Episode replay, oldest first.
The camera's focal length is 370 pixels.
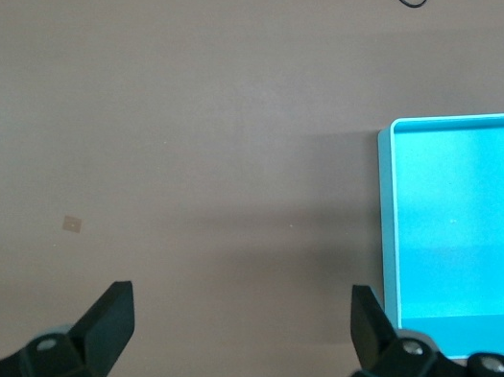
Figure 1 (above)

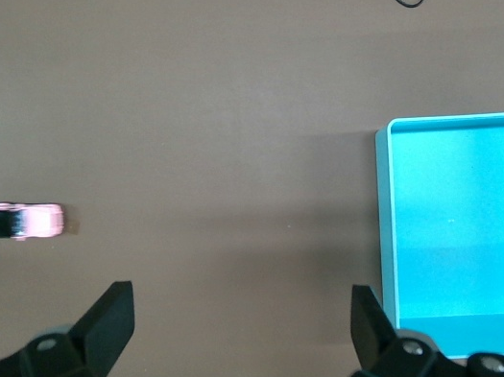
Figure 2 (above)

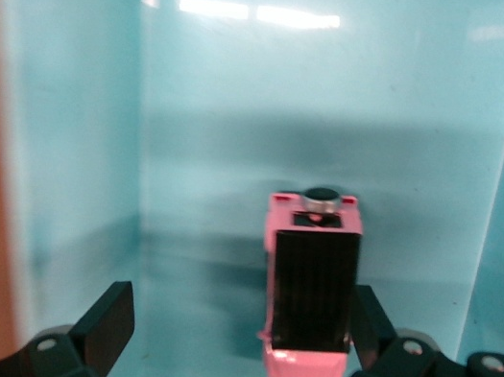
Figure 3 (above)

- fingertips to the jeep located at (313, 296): Right: 3.3 cm, then down: 1.4 cm, then forward: 2.4 cm
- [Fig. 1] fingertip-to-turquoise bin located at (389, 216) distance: 40.5 cm
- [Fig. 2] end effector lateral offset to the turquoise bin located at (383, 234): Right: 18.3 cm
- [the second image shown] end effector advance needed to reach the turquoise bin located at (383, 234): 37.7 cm
